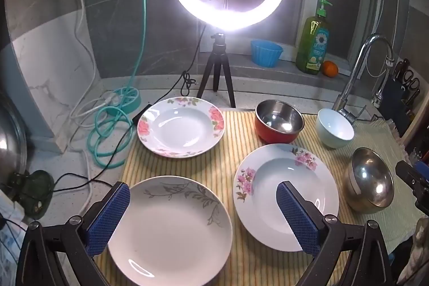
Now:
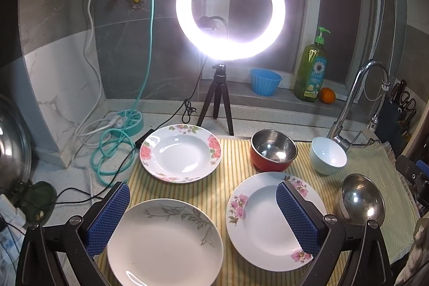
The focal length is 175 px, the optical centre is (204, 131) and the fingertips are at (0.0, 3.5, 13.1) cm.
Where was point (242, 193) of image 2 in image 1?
[249, 166]
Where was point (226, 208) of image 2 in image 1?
[233, 183]
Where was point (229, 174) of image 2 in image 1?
[234, 147]
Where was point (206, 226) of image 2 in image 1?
[212, 204]
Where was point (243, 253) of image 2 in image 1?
[253, 232]
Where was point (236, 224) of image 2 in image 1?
[245, 200]
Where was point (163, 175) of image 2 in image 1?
[163, 150]
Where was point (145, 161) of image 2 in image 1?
[143, 136]
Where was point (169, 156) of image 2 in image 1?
[168, 130]
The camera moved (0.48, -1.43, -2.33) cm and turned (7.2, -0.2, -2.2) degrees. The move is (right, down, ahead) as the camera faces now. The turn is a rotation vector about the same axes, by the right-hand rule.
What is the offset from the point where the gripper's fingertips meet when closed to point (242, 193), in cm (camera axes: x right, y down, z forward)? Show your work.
Match in image 1: (249, 166)
Lens distortion: small
With the camera's turn undone = (249, 166) rotated by (-7.2, 0.2, 2.2) degrees = (249, 191)
Disparity in x = 249 - 242 = 7 px, too small to triangulate
Depth by eye ≈ 29.4 cm
Right of the camera ≈ 6.8 cm
Down from the camera ≈ 11.0 cm
From the fingertips = (right, down, depth) - fingertips = (6.8, 11.0, 29.4) - (0.0, 3.5, 13.1) = (6.8, 7.5, 16.3) cm
Is that point where the fingertips would close? no
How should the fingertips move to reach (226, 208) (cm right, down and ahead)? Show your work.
Match in image 1: (233, 183)
Lens distortion: small
With the camera's turn undone = (233, 183) rotated by (-7.2, 0.2, 2.2) degrees = (232, 209)
Disparity in x = 232 - 226 = 6 px, too small to triangulate
Depth by eye ≈ 26.8 cm
Right of the camera ≈ 3.7 cm
Down from the camera ≈ 12.6 cm
From the fingertips = (right, down, depth) - fingertips = (3.7, 12.6, 26.8) - (0.0, 3.5, 13.1) = (3.7, 9.1, 13.7) cm
Is that point where the fingertips would close? no
